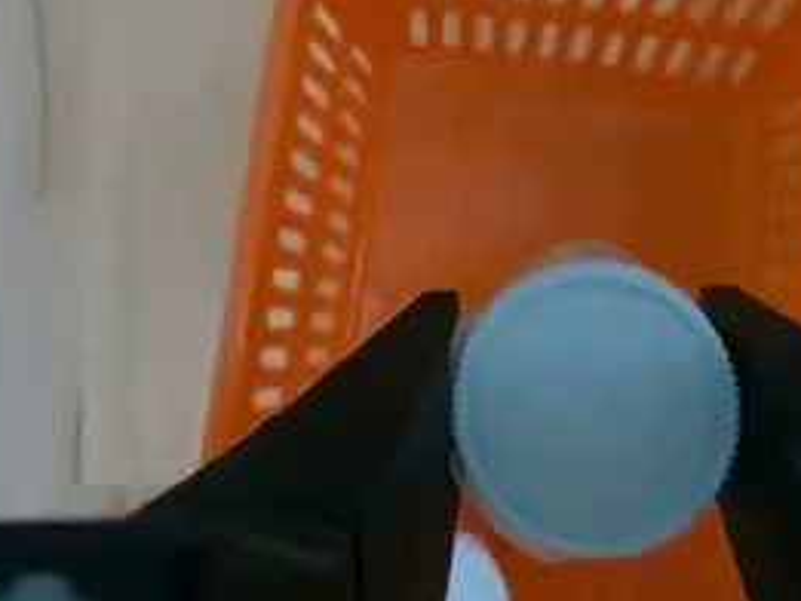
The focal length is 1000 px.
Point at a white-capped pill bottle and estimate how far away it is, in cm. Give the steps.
Pixel: (587, 406)
Endpoints: (595, 256), (595, 556)
Size in the image = 556 − 256 = 300 px
True size ≈ 2.7 cm
Distance = focal length × true size ÷ size in the image = 1000 × 2.7 ÷ 300 = 9.0 cm
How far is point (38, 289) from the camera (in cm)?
21.9
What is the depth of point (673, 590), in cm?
20.7
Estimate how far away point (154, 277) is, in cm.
22.0
